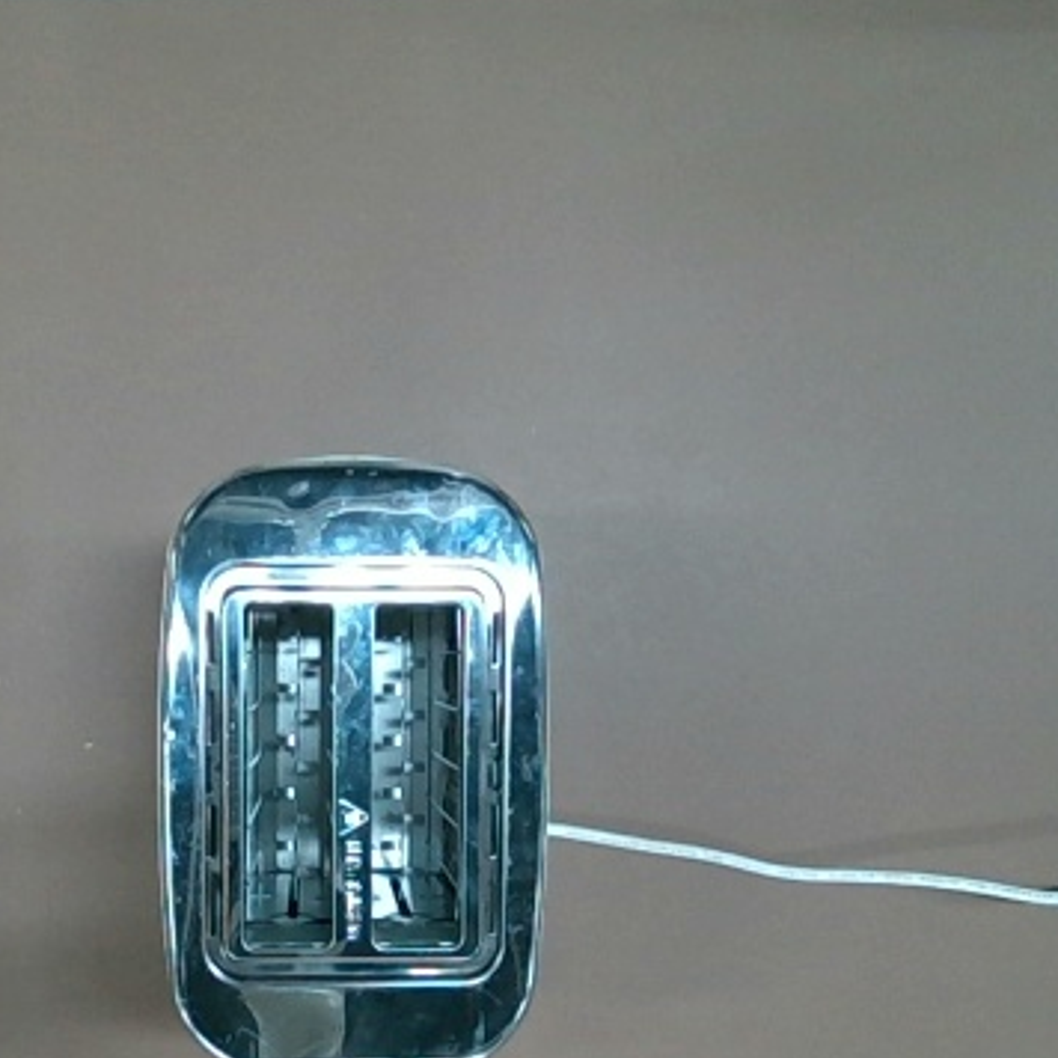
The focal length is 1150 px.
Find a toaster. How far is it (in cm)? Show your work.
Pixel: (349, 777)
Edge pixels: (162, 773), (546, 766)
Apparent size = √((546 - 162)² + (773 - 766)²) = 384 px
True size ≈ 15.3 cm
Distance from the camera = focal length · true size / apparent size = 1150 · 15.3 / 384 = 45.8 cm
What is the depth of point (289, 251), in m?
0.624
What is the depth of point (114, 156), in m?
0.618
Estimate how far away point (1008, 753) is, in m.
0.652
